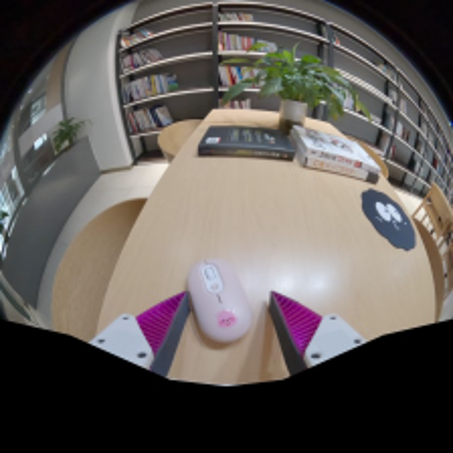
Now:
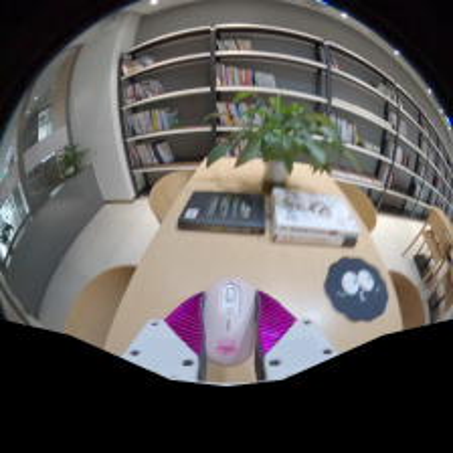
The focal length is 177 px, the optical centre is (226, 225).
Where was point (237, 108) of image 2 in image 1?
[239, 71]
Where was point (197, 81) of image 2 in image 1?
[197, 48]
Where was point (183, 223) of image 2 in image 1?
[204, 148]
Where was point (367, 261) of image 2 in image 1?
[390, 198]
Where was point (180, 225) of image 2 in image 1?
[201, 151]
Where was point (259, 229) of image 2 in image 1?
[288, 154]
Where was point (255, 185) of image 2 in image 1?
[271, 127]
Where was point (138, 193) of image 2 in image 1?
[136, 159]
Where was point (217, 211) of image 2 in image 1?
[240, 138]
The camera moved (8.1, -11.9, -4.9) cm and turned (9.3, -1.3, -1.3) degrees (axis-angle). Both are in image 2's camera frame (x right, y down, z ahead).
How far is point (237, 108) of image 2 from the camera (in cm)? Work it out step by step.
In image 1: (239, 71)
Lens distortion: too large to triangulate
Depth ≈ 148.7 cm
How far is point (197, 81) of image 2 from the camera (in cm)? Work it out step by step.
In image 1: (197, 48)
Lens distortion: too large to triangulate
Depth ≈ 142.5 cm
